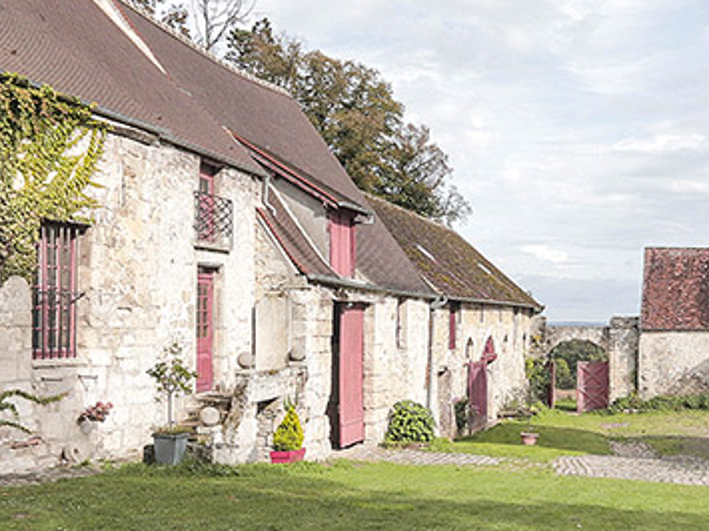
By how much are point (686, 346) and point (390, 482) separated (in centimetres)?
2506

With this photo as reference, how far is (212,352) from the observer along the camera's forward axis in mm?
16340

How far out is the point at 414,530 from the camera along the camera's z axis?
8.51 m

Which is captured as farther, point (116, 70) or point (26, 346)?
point (116, 70)

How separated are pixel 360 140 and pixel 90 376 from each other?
19.4 m

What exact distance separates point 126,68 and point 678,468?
461 inches

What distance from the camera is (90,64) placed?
1547 cm

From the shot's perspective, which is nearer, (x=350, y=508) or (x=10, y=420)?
(x=350, y=508)

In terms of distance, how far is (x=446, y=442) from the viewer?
65.0ft

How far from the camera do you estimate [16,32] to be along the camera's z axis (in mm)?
14547

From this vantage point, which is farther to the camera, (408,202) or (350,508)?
(408,202)

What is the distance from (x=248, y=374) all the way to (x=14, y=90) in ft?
14.6

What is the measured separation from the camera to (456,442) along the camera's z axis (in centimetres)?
2205

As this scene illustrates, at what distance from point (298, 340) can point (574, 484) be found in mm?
5647

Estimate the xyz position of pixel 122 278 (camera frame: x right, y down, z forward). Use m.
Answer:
(-2.96, 0.23, 14.02)

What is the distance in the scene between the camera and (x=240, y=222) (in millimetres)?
16977

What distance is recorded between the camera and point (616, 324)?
3602 cm

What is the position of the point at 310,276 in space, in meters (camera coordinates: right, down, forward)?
(-0.62, 0.22, 16.75)

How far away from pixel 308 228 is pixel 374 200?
946 cm

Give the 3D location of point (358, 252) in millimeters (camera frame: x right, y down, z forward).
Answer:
(223, -250, 21285)

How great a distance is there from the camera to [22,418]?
1247 cm

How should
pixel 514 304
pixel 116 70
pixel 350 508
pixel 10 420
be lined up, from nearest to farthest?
pixel 350 508 < pixel 10 420 < pixel 116 70 < pixel 514 304

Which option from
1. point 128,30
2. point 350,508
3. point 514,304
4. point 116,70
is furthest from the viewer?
point 514,304
